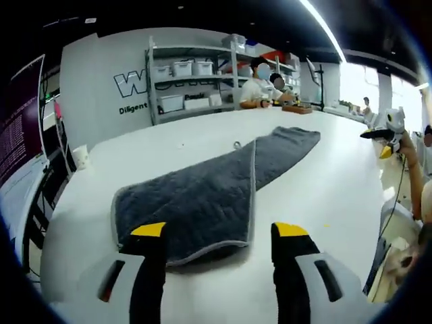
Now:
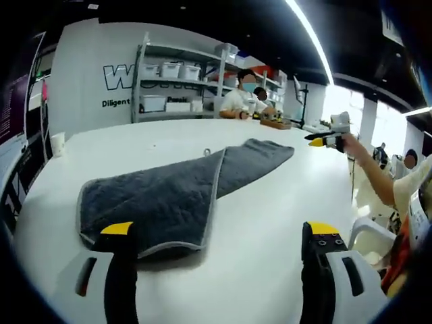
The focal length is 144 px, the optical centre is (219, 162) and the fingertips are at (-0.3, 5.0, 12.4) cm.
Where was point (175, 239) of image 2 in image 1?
[222, 239]
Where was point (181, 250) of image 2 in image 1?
[229, 249]
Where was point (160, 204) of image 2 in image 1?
[201, 203]
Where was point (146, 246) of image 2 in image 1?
[192, 249]
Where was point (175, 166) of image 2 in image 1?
[209, 163]
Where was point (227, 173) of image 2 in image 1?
[261, 165]
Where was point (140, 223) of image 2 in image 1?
[182, 226]
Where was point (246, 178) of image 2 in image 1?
[281, 168]
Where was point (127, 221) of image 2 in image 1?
[160, 221]
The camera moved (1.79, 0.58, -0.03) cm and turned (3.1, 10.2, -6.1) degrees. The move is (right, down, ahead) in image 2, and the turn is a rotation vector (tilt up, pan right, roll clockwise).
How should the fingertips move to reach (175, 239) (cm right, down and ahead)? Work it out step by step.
Same point in image 1: (222, 239)
Lens distortion: too large to triangulate
Estimated depth ~ 15.5 cm
Right of the camera ~ -5.5 cm
Down from the camera ~ 9.8 cm
From the fingertips = (right, down, depth) - fingertips = (-5.5, 9.8, 15.5) - (-0.3, 5.0, 12.4) = (-5.2, 4.8, 3.1) cm
Between the fingers? no
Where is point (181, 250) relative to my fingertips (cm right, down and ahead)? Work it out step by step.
Same point in image 1: (229, 249)
Lens distortion: too large to triangulate
Estimated depth ~ 13.9 cm
Right of the camera ~ -4.3 cm
Down from the camera ~ 10.3 cm
From the fingertips = (right, down, depth) - fingertips = (-4.3, 10.3, 13.9) - (-0.3, 5.0, 12.4) = (-4.0, 5.3, 1.5) cm
Between the fingers? no
